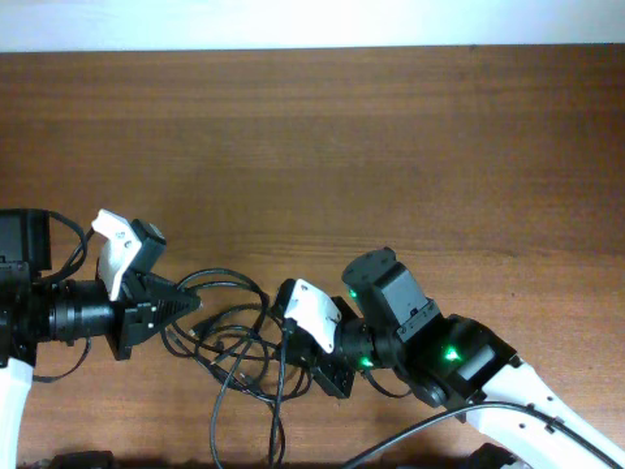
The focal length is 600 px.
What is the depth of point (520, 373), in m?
0.506
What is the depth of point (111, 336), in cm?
59.2
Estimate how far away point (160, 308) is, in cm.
64.1
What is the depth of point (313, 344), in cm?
66.4
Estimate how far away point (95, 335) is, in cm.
58.4
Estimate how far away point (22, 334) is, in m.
0.478
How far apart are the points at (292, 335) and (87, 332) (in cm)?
24.5
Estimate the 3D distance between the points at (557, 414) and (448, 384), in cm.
8.6
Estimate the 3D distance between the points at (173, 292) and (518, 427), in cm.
34.0
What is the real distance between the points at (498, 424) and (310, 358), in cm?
22.0
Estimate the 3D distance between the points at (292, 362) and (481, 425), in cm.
25.0
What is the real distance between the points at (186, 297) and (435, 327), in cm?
25.4
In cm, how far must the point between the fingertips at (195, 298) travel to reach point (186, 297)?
1.9
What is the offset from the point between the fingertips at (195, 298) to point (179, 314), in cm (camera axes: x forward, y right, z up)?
-1.3, -1.7, -1.5
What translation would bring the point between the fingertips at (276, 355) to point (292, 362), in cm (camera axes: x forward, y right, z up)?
-1.8, 1.8, -0.6
